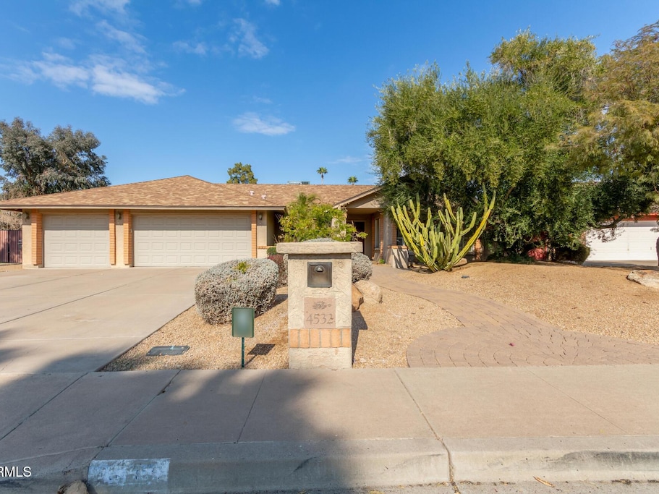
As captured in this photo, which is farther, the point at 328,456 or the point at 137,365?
the point at 137,365

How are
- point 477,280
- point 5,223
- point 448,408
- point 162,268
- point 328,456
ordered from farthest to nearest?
1. point 5,223
2. point 162,268
3. point 477,280
4. point 448,408
5. point 328,456

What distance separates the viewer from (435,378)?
4.04 meters

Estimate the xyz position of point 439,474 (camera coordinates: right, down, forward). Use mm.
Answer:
(782, 1618, 2636)

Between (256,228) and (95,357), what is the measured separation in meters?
12.3

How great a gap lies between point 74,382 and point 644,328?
797cm

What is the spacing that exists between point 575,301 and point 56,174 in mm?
35009

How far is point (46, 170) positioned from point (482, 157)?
3297 centimetres

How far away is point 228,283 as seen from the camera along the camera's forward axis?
6.03 m

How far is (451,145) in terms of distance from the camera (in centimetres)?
1191

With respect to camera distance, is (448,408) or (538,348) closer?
(448,408)

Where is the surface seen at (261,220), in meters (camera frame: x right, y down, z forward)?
(-3.14, -1.20, 16.83)

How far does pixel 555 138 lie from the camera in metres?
11.6

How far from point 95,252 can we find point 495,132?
16912 millimetres

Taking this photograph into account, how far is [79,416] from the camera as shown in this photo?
10.4 ft

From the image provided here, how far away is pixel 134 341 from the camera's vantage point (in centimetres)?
532

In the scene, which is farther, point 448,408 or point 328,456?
point 448,408

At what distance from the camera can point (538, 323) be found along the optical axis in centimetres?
644

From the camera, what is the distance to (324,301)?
13.9ft

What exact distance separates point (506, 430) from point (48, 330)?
6.65m

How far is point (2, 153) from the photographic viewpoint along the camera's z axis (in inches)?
1114

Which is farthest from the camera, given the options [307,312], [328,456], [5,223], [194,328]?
[5,223]

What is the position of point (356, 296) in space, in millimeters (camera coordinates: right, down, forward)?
(505, 935, 6993)
